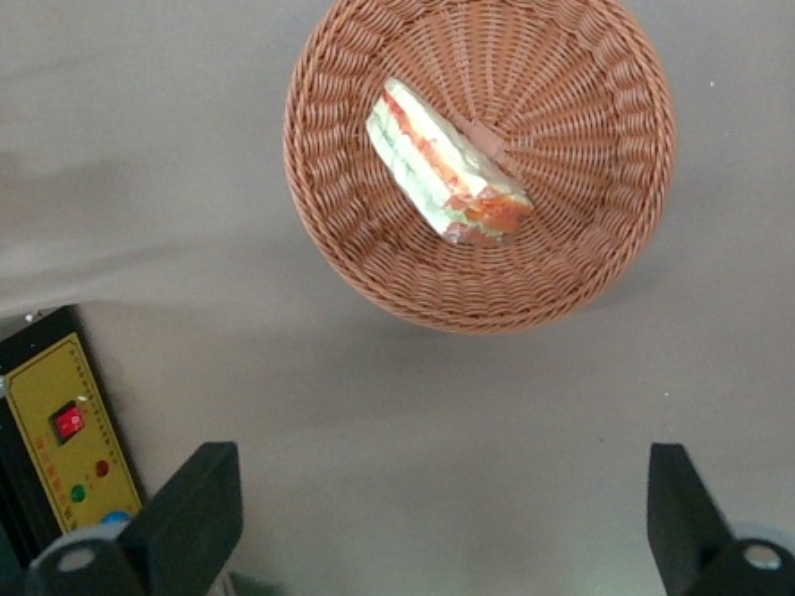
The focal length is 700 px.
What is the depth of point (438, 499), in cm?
64.9
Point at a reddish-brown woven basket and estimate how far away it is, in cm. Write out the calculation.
Location: (499, 33)
Opposite edges: (284, 137), (673, 137)
Span in the image = 673 - 284 = 389 px
Physical span ≈ 28.9 cm
Distance from the camera = focal length · physical span / span in the image = 700 · 28.9 / 389 = 52.0 cm
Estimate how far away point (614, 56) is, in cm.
52.5
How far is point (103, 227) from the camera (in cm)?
59.0
